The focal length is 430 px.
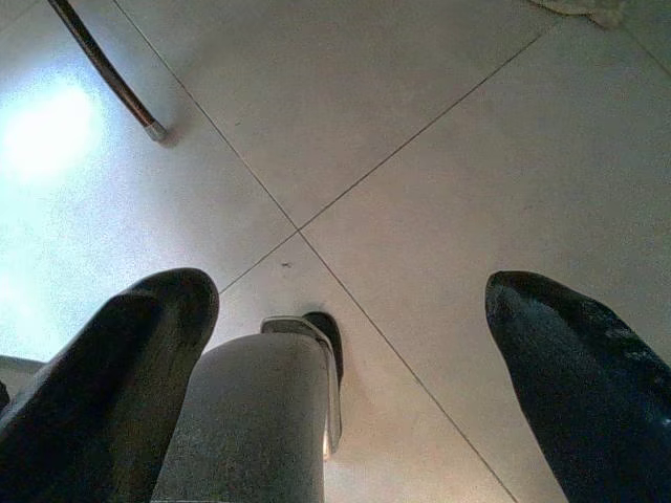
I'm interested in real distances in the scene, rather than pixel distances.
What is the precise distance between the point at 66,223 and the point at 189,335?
0.694 m

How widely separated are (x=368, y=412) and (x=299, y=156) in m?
0.386

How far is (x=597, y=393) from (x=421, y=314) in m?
0.558

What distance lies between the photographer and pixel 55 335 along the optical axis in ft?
2.112

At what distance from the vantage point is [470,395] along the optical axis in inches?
23.66

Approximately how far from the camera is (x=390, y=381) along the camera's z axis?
0.608 meters

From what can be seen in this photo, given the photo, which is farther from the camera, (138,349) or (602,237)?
(602,237)

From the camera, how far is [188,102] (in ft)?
2.116

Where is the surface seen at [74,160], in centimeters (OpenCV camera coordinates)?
(-40.9, -13.5, 66.3)

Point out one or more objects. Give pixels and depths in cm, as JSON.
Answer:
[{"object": "thin table leg", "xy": [111, 72], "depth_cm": 54.3}, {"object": "tiles", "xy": [419, 190], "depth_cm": 62.2}]

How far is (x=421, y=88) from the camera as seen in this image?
0.633 meters

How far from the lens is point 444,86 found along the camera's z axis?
2.074ft

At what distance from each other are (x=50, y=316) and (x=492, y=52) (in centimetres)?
78.1

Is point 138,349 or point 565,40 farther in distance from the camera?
point 565,40

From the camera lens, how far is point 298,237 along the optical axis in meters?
0.628

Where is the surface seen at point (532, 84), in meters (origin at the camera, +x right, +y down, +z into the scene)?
(0.292, -0.241, 0.628)

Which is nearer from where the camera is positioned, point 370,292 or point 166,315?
point 166,315

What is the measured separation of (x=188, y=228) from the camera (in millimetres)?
638
